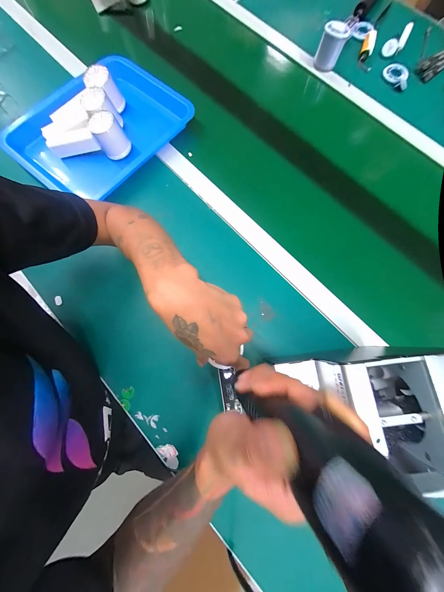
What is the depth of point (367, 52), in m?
0.488
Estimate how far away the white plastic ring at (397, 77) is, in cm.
49.2
